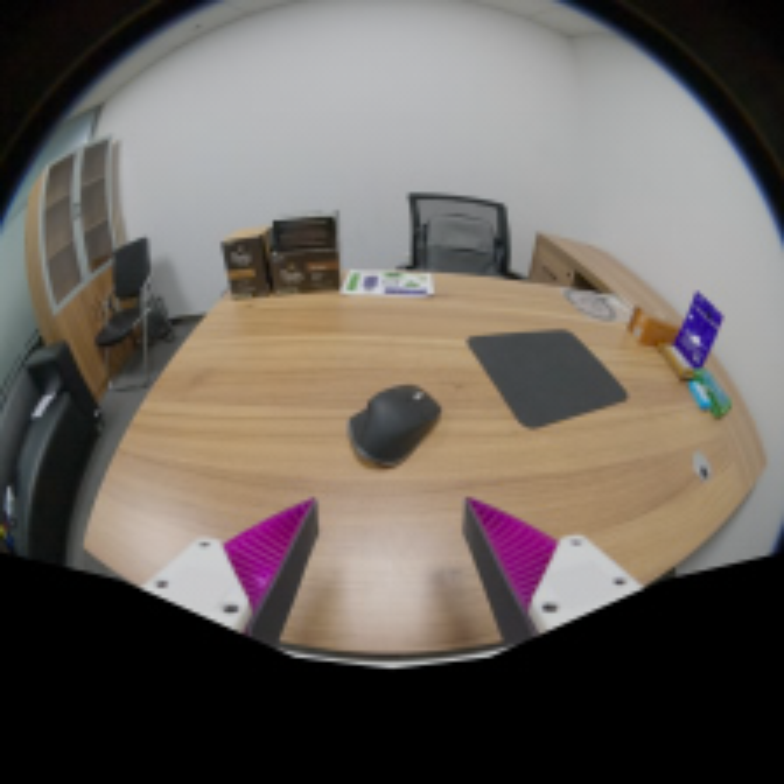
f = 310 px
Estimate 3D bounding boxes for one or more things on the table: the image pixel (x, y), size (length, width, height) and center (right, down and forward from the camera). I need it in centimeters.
- black computer mouse: [397, 421]; [10.4, 7.0, 4.5]; [0.7, 3.8, 33.8] cm

